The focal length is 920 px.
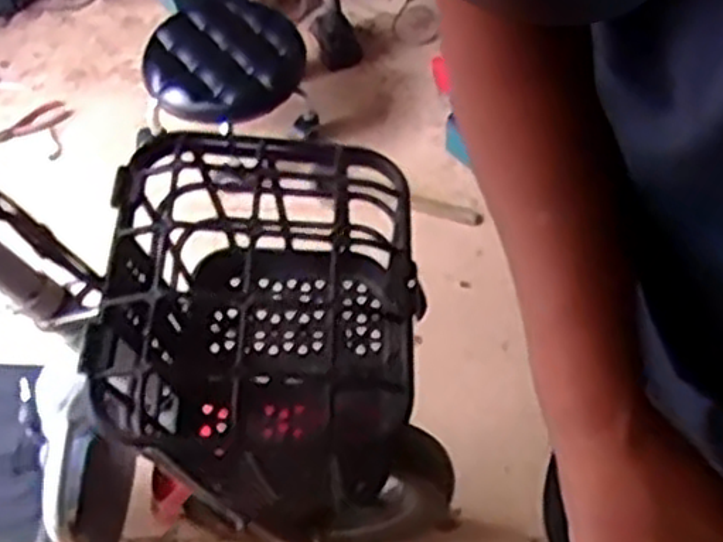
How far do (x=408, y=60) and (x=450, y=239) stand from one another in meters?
0.53

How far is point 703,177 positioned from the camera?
34.0 cm

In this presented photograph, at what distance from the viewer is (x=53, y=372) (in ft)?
3.35

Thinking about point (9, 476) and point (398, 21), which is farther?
point (398, 21)

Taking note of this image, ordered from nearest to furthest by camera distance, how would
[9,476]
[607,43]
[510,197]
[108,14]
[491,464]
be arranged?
[607,43] → [510,197] → [9,476] → [491,464] → [108,14]

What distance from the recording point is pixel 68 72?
204.4cm

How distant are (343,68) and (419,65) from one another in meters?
0.18

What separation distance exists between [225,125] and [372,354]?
2.522 feet

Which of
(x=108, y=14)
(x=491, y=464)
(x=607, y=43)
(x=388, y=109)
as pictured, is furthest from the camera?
(x=108, y=14)

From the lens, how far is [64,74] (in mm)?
2037

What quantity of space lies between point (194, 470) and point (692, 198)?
567 millimetres

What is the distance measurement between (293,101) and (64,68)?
59.6 centimetres

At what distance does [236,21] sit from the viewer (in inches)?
71.09

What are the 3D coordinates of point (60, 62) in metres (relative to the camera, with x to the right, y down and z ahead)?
(-0.667, -0.461, 2.061)

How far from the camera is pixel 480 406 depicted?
4.901 ft

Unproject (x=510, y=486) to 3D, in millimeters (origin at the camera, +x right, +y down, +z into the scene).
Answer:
(221, 320, 1377)

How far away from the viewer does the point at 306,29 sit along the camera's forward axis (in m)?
2.03

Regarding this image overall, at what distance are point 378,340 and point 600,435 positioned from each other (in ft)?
2.09

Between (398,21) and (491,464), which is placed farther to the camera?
(398,21)

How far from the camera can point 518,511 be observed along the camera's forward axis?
1353mm

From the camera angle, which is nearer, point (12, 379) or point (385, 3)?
point (12, 379)

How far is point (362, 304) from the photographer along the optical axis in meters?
1.06

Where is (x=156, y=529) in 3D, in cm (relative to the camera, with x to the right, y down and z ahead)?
(-30.2, 38.1, 138.6)
